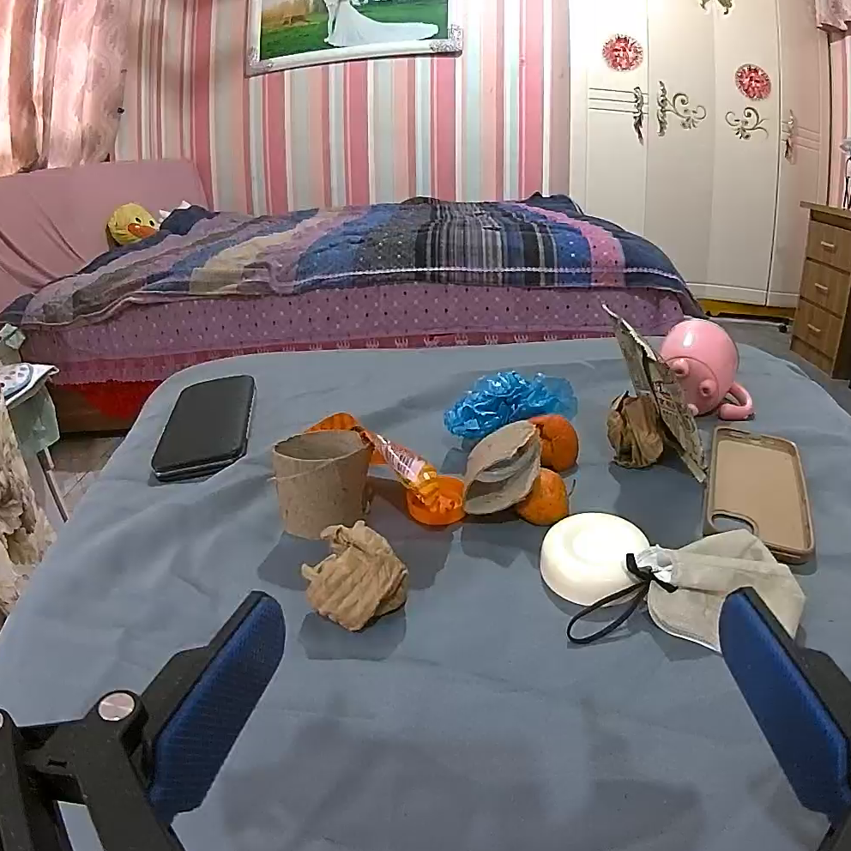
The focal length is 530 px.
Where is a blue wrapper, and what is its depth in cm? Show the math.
Position in the image: (500, 400)
Edges: (444, 416), (571, 386)
Apparent size = √((571 − 444)² + (416 − 386)²) = 130 px
True size ≈ 10.1 cm
Distance = focal length × true size ÷ apparent size = 530 × 10.1 ÷ 130 = 41.2 cm
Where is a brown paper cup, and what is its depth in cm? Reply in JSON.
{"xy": [319, 469], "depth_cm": 28.7}
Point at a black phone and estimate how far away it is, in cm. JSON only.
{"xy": [205, 434], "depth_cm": 38.8}
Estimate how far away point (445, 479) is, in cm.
31.4
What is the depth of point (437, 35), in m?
2.406
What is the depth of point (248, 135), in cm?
260.8
